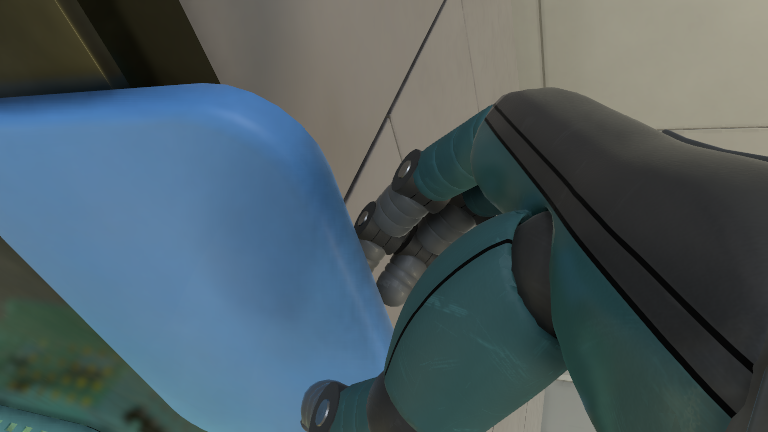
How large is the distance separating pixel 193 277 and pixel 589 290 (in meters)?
0.146

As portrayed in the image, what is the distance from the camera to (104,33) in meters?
0.141

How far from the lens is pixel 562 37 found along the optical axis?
0.983 meters

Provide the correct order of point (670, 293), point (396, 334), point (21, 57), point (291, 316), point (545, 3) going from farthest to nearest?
point (545, 3) → point (291, 316) → point (21, 57) → point (396, 334) → point (670, 293)

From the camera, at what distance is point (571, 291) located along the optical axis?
7.4 centimetres

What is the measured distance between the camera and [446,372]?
9.6cm

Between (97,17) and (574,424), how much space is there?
1.590m

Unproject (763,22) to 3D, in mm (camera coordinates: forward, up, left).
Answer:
(872, 307, -601)

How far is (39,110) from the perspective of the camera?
152 millimetres

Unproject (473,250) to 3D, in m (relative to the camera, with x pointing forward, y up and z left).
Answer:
(0.094, -0.006, -0.015)

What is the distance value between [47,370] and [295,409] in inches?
8.36

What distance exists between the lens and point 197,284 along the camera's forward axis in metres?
0.188

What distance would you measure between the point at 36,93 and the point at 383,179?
25.8 cm

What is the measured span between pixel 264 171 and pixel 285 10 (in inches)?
6.51

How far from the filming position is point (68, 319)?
0.924 feet

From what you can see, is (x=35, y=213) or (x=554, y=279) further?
(x=35, y=213)

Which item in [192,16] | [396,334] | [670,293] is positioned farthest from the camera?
[192,16]

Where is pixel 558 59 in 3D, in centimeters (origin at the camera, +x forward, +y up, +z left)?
(101.4, 28.8, -32.2)

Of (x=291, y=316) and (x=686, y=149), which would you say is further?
(x=291, y=316)

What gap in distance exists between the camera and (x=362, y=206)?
1.199 feet

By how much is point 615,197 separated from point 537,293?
20 mm

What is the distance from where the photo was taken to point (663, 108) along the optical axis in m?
1.021

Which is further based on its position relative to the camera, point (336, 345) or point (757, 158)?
point (336, 345)
